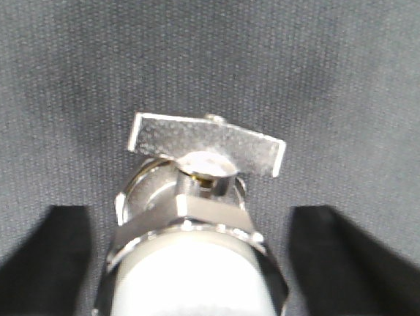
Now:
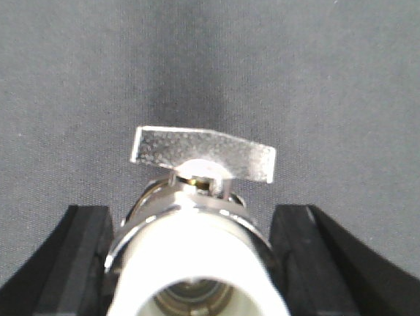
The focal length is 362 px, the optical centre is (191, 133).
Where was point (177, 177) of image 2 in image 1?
moved
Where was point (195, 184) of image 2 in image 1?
moved
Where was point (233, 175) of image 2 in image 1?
moved
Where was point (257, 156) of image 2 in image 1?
moved
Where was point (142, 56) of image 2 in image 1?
[94, 22]
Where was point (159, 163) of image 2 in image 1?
moved
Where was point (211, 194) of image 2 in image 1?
moved
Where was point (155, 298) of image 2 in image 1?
out of view
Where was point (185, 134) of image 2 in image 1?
moved
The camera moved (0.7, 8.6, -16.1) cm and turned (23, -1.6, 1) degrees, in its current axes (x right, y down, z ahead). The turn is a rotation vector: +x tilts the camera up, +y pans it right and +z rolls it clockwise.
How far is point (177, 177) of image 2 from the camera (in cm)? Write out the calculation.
In image 1: it moved, so can't triangulate
Depth: about 11.2 cm
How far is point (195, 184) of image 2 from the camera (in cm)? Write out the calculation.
In image 1: it moved, so can't triangulate
Depth: about 11.0 cm
